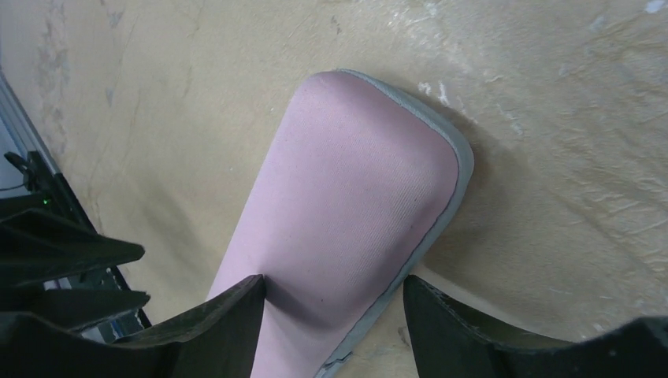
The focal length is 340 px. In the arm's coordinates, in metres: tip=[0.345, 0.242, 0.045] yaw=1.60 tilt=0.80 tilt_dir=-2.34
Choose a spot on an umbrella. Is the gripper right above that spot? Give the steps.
Umbrella: pixel (354, 197)
Where the gripper would land: (334, 277)
Offset right in the picture ≈ 0.016 m
Offset up in the picture ≈ 0.039 m
Picture right, in the arm's axes = (cos(yaw), sin(yaw)) = (cos(1.60), sin(1.60)) = (-0.029, 1.000)
Picture up, in the arm's axes = (-sin(yaw), cos(yaw)) = (-1.000, -0.029)
Move = offset right · picture right + offset up · picture up = 0.016 · (-0.029, 1.000) + 0.039 · (-1.000, -0.029) = (-0.039, 0.015) m
Target = tip + move = (0.345, 0.242) + (-0.039, 0.015) = (0.306, 0.257) m
Distance to move = √((-0.039)² + 0.015²) = 0.042 m
Lined up (within 0.02 m)? 0.042 ≥ 0.02, so no
